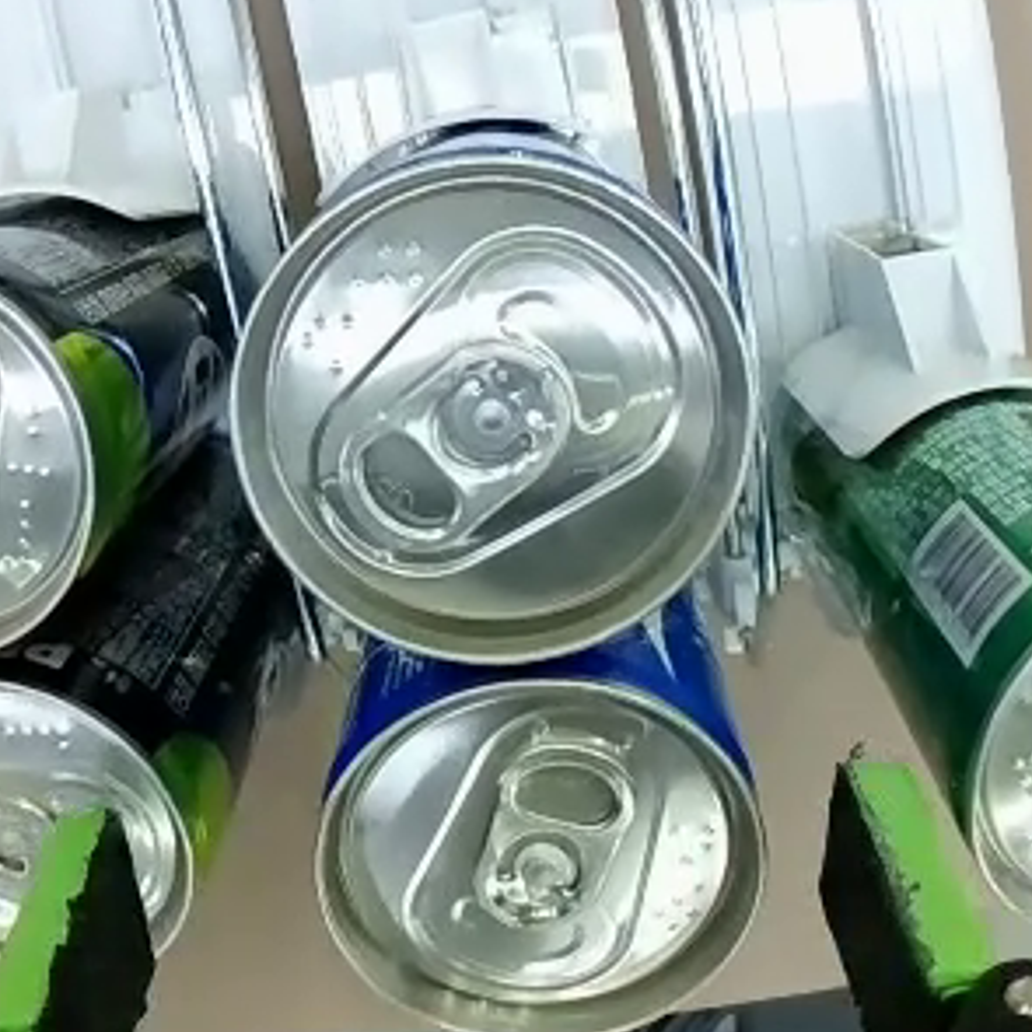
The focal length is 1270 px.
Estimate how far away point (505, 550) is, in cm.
12.5
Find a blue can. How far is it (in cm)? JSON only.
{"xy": [543, 841], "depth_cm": 13.6}
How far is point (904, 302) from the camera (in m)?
0.205
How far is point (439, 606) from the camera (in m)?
0.128
